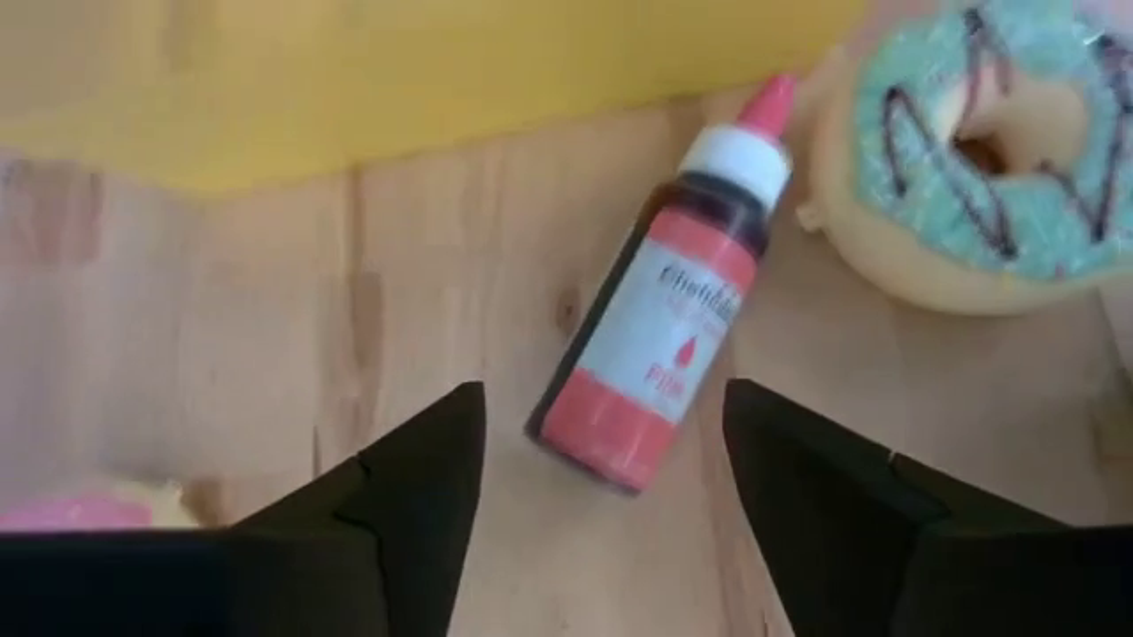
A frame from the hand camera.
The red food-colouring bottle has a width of 31mm.
